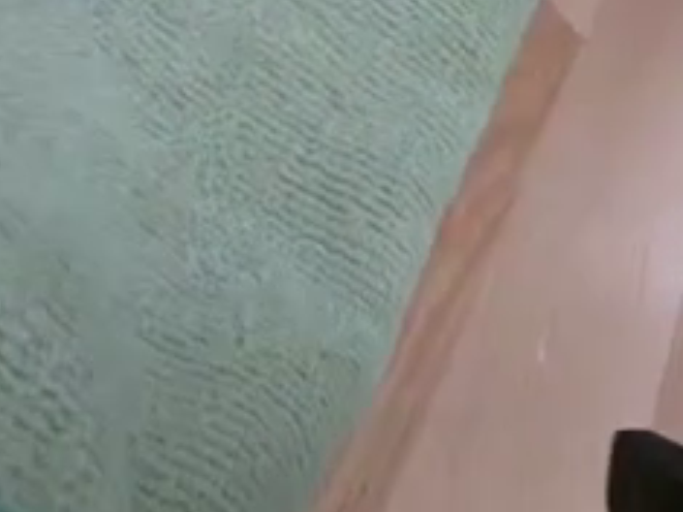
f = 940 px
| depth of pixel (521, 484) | 5.9 in. |
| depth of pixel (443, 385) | 5.8 in. |
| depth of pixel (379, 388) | 5.4 in. |
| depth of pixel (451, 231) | 6.3 in. |
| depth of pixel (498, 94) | 7.0 in. |
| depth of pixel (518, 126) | 7.1 in. |
